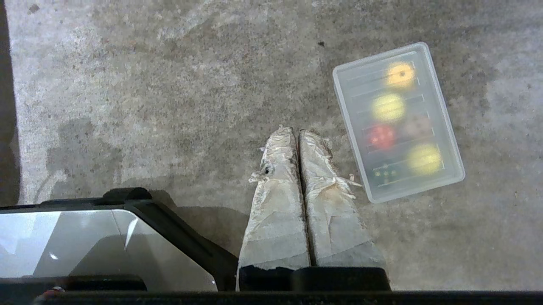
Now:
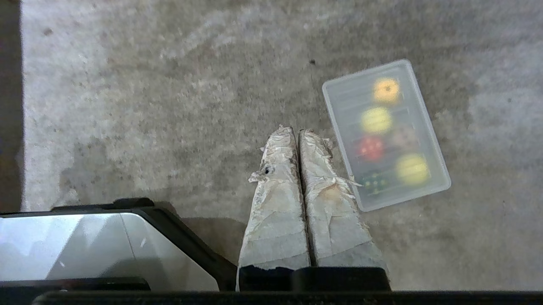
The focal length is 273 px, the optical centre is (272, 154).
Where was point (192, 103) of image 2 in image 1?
[193, 88]
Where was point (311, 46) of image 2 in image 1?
[320, 26]
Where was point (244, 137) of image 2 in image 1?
[248, 124]
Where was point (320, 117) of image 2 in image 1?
[329, 103]
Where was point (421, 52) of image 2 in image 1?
[438, 33]
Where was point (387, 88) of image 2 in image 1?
[402, 73]
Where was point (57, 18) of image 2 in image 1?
out of view
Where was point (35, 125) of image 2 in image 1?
[28, 111]
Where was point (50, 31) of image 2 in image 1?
[37, 8]
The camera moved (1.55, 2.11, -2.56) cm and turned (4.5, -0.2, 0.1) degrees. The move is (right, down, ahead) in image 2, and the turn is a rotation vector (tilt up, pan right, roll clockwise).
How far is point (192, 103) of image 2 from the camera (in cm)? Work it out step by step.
Same point in image 1: (193, 88)
Lens distortion: small
Corrected for the turn = (193, 88) rotated by (-4.5, 0.2, -0.1) degrees = (195, 111)
Disparity in y = 111 − 103 = 8 px, too small to triangulate
Estimated depth ≈ 65.5 cm
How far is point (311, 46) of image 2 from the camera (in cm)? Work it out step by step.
Same point in image 1: (320, 26)
Lens distortion: small
Corrected for the turn = (320, 26) rotated by (-4.5, 0.2, -0.1) degrees = (319, 51)
Disparity in x = 319 − 311 = 8 px, too small to triangulate
Estimated depth ≈ 64.7 cm
